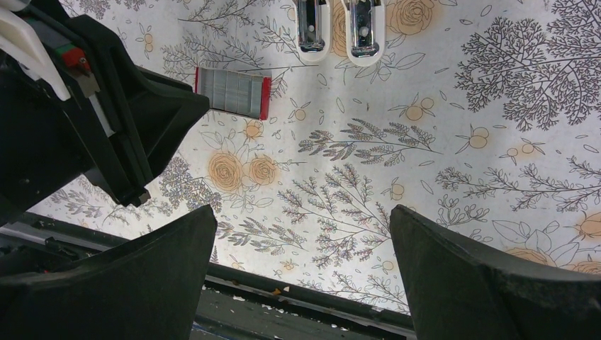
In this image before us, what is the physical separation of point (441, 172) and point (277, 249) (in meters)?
0.167

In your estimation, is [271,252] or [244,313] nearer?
[271,252]

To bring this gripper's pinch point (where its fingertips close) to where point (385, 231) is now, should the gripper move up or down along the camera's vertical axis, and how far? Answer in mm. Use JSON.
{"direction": "down", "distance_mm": 31}

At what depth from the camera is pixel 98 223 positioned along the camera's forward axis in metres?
0.396

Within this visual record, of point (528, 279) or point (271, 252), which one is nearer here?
point (528, 279)

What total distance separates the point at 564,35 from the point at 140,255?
247mm

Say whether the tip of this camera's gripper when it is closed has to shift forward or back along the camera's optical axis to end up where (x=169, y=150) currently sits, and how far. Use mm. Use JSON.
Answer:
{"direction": "forward", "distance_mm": 63}

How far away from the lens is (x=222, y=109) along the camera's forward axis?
0.896 feet

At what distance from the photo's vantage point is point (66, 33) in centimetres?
11.7

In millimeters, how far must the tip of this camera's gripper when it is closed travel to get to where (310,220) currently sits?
133

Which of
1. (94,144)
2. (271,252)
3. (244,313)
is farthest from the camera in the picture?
(244,313)

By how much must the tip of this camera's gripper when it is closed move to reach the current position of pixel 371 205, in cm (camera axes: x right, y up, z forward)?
(5.7, -0.8, 10.5)

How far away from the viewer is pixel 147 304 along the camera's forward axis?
8.5 cm

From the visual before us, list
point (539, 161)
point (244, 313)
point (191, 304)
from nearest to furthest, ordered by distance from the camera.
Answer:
point (191, 304) < point (539, 161) < point (244, 313)

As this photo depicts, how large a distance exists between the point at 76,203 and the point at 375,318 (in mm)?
399

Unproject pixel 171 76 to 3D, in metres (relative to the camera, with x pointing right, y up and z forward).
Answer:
(-0.127, 0.094, 0.293)

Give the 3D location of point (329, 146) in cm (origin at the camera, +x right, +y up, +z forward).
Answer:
(2.1, 2.3, 25.4)

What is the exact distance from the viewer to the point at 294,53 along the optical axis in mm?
244

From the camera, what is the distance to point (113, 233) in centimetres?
39.0

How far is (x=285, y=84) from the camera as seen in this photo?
253mm

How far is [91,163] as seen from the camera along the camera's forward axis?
14.9 cm

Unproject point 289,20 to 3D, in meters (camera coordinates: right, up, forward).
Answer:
(-0.011, 0.119, 0.238)

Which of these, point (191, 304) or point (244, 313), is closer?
point (191, 304)

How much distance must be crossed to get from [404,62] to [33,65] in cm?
20.4

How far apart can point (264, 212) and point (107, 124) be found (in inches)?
6.69

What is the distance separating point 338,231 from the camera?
0.272 m

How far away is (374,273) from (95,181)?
0.222 meters
